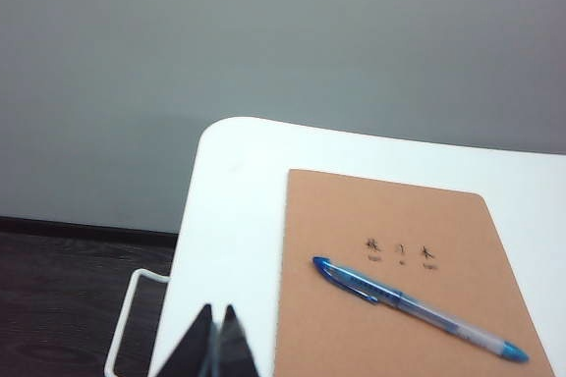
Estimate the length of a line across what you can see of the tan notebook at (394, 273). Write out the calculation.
Actual size ≈ 18.1 cm
Edges: (282, 273), (512, 273)
Apparent size = 512 - 282 = 230 px
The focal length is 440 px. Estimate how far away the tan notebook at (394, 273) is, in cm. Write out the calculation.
Distance = focal length × actual size / apparent size = 440 × 18.1 / 230 = 34.6 cm
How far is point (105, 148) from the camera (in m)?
0.985
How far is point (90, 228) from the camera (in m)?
1.160
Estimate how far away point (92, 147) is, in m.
0.985
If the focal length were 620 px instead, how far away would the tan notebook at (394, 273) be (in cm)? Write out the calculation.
Distance = focal length × actual size / apparent size = 620 × 18.1 / 230 = 48.8 cm
